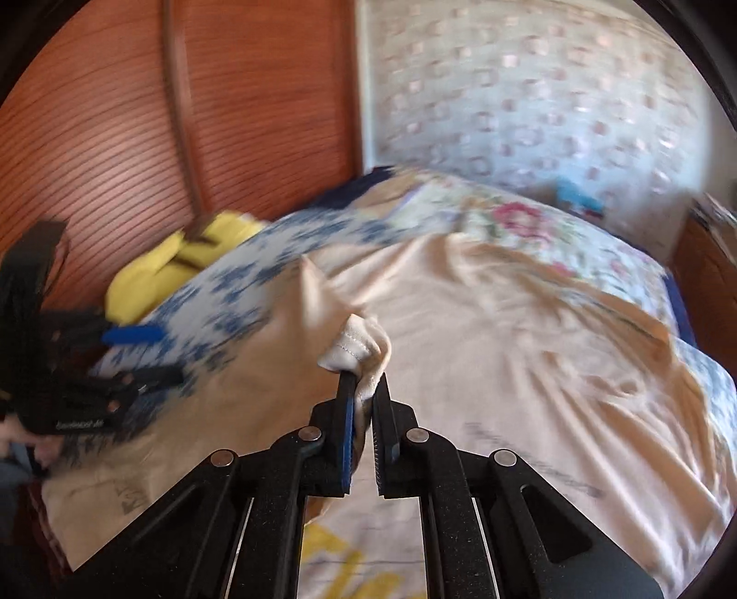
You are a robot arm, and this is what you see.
The estimated depth of the surface at <419, 190> from the camera is 102 cm.
Between the surface at <462, 229> and the surface at <139, 413>, the one that comes first in depth is the surface at <139, 413>.
The camera sees the surface at <510, 131> at a depth of 137 cm.
The distance between the camera and the surface at <270, 461> comes out to 6 cm.
